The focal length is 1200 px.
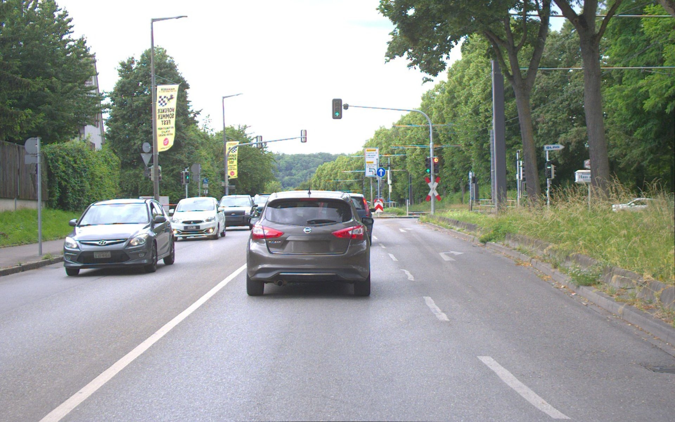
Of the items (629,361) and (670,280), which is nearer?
(629,361)

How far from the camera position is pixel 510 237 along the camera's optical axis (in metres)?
33.8

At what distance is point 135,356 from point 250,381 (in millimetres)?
1855

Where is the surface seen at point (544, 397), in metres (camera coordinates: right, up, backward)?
(1.57, -1.42, -9.03)

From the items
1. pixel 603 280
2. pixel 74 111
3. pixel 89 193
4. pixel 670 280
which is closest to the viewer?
pixel 670 280

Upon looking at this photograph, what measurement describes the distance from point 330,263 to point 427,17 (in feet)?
47.3

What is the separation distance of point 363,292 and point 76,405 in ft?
28.0

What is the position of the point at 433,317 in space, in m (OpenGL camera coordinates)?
(1.17, -1.32, -14.44)

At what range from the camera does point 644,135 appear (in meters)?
65.2

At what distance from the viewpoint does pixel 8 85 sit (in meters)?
43.2

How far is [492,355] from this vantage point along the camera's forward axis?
36.8ft

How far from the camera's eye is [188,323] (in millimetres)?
13842

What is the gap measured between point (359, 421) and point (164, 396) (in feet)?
5.65

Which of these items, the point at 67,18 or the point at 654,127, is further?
the point at 654,127

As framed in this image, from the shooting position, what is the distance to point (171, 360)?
10.7m

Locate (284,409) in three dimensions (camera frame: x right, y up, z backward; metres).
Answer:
(-0.34, -1.38, -8.25)

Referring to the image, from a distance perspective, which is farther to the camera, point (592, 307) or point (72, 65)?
point (72, 65)

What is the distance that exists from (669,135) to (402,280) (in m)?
46.7

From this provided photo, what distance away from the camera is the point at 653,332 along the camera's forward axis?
13180 millimetres

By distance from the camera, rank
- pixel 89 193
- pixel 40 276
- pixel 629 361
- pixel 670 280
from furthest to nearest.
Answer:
pixel 89 193, pixel 40 276, pixel 670 280, pixel 629 361

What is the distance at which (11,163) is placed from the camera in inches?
1682

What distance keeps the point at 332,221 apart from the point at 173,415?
8477mm

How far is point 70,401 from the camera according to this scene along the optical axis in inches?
345
